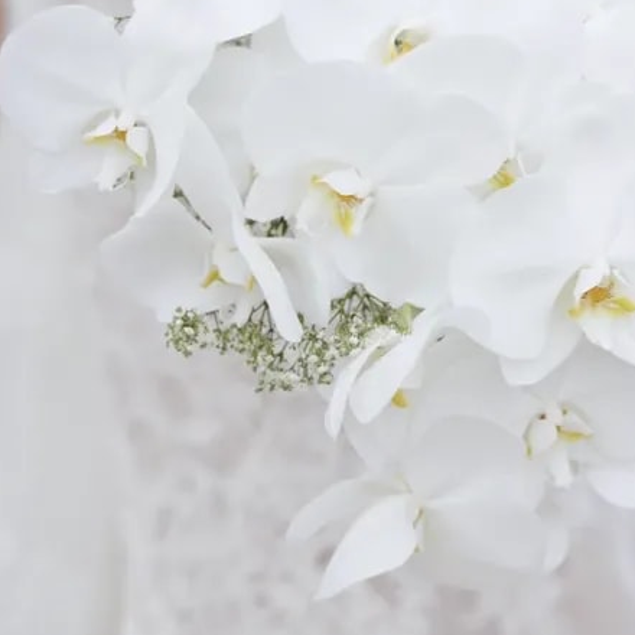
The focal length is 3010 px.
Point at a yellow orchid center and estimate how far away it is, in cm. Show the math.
Location: (344, 198)
Opposite edges: (332, 173), (358, 230)
Size in pixels = √((358 − 332)² + (230 − 173)²) = 63 px
Actual size ≈ 1.9 cm
Depth = focal length × actual size ÷ size in pixels = 3010 × 1.9 ÷ 63 = 90.8 cm
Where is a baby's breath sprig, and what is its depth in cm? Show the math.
Location: (289, 355)
Opposite edges: (171, 347), (410, 326)
Size in pixels = √((410 − 171)² + (347 − 326)²) = 240 px
Actual size ≈ 7.7 cm
Depth = focal length × actual size ÷ size in pixels = 3010 × 7.7 ÷ 240 = 96.6 cm
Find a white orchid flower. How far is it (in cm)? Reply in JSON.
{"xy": [567, 413], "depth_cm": 98.8}
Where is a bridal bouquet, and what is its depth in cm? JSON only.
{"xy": [423, 156], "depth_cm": 93.9}
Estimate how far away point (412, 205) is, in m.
0.941
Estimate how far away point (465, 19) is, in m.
0.972
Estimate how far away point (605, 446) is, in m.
0.995
